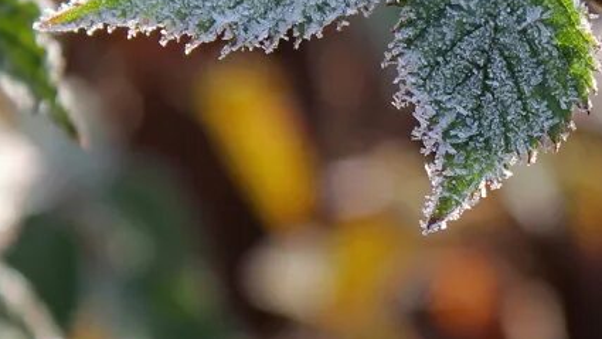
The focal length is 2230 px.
(1) How far does the camera sit from the yellow leaf @ (259, 138)?
Solution: Estimated at 461 mm.
(2) What's the camera depth reading for pixel (504, 115)?
Solution: Roughly 209 mm.
(3) From the viewpoint of this shot, is pixel (162, 277) under 200 mm away?
Solution: nope
(4) Which is the more distant of pixel (126, 199) and pixel (397, 244)?
Solution: I think pixel (397, 244).
(5) I need the actual distance from pixel (504, 115) to the yellow leaf @ (259, 138), not the on-screen one.
Solution: 257 mm or so.
